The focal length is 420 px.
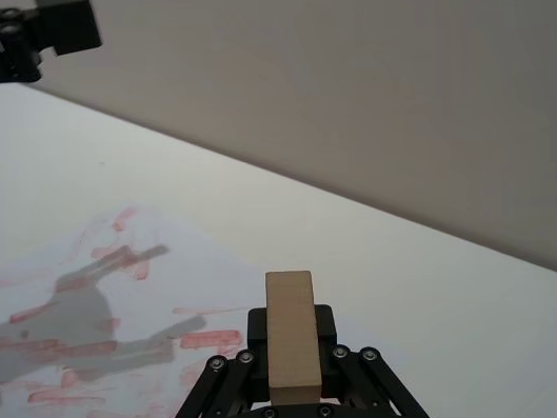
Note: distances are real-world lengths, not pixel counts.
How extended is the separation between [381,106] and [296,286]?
244 mm

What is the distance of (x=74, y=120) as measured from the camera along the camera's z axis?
534 mm

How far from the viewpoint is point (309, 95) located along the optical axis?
387mm

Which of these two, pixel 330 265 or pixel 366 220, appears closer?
pixel 330 265

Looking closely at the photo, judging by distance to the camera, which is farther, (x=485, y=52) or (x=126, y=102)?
(x=126, y=102)

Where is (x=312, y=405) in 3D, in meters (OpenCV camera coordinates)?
(0.009, 0.054, 0.113)

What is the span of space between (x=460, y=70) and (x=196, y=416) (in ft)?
0.957

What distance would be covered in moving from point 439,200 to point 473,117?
0.083 m

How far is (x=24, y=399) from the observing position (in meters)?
0.250

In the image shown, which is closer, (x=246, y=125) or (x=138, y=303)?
(x=138, y=303)

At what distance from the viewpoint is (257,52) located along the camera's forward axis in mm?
392

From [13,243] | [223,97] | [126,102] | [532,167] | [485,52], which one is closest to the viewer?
[485,52]

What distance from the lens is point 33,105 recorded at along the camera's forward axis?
1.846 feet

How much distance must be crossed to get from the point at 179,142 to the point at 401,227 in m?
0.275

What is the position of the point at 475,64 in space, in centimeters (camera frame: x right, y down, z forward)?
(14.1, -10.4, 29.6)

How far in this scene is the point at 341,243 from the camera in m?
0.366

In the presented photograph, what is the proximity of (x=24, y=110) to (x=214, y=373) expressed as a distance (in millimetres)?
557

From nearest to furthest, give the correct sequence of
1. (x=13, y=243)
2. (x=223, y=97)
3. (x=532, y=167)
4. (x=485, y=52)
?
(x=485, y=52) < (x=532, y=167) < (x=13, y=243) < (x=223, y=97)

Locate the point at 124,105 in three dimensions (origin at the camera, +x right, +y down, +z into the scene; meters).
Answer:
(-0.202, -0.136, 0.546)

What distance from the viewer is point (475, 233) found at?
368 mm

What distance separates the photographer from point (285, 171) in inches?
17.82

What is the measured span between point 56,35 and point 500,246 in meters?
0.366

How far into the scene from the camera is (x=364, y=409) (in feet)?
0.397
